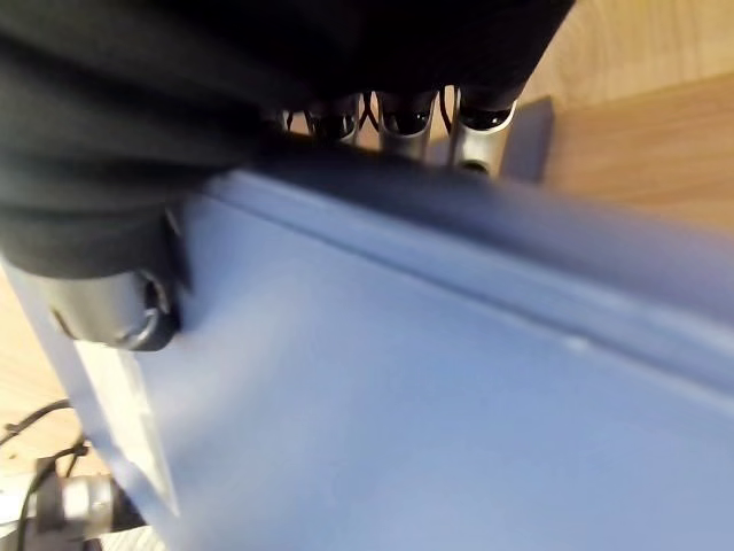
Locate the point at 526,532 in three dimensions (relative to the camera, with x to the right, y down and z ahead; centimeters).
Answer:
(3.3, 4.7, 6.7)

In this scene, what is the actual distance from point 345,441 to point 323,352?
0.089 ft

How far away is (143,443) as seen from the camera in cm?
15.2

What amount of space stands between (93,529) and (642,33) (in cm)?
68.9

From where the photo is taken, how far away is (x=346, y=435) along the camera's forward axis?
85 millimetres

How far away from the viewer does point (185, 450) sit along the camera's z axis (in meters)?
0.142

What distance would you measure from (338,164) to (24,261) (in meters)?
0.059

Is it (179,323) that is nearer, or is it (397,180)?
(397,180)

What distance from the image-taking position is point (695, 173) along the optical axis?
1.048ft

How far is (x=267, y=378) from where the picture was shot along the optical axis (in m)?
0.091

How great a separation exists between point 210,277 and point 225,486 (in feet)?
0.332

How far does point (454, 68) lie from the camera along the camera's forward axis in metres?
0.066

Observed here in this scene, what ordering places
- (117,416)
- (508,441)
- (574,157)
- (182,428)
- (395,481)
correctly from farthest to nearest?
(574,157) > (117,416) > (182,428) > (395,481) > (508,441)

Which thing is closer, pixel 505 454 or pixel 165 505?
pixel 505 454

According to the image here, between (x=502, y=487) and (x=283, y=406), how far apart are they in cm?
5.6

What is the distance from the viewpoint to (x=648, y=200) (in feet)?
1.083

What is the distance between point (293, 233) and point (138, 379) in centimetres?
11.9

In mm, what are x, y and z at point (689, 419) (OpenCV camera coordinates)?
(44, 17, 46)

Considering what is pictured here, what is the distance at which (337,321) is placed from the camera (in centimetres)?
6.8

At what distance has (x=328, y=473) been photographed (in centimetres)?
9.9

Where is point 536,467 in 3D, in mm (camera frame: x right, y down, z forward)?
(31, 31, 61)

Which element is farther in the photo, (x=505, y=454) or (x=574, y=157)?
(x=574, y=157)

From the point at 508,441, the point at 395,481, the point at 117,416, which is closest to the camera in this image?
the point at 508,441
